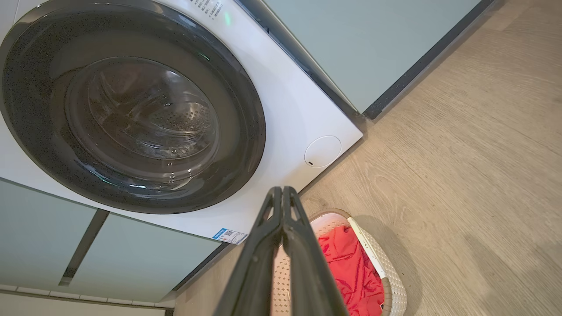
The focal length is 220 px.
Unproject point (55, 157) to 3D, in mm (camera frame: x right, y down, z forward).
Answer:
(-477, 3, 443)

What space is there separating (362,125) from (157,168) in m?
0.60

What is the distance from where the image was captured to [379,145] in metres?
0.61

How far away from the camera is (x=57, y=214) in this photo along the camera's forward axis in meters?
0.56

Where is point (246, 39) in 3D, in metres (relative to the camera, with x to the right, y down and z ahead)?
(-0.064, -0.223, 0.412)

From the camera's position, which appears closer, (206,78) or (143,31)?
(143,31)

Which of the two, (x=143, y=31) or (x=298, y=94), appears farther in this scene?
(x=298, y=94)

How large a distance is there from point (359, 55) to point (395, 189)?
330 millimetres

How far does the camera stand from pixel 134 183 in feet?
1.80

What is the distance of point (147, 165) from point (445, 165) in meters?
0.71

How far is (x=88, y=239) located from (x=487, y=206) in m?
1.02

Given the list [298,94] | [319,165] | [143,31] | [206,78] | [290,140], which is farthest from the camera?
[319,165]

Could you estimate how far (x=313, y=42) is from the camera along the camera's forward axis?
46.1 centimetres

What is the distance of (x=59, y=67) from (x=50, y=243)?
58.0 cm

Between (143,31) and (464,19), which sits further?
(464,19)

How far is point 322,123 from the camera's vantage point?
57.1 cm

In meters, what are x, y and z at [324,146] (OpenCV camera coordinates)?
(0.128, -0.028, 0.620)

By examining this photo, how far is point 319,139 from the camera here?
0.60m

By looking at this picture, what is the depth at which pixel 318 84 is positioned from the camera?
0.51 metres

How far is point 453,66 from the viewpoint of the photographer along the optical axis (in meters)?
0.56

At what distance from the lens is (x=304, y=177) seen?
0.68m

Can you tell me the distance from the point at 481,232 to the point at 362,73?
40.6cm

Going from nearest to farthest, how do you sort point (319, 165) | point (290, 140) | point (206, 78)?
point (206, 78), point (290, 140), point (319, 165)
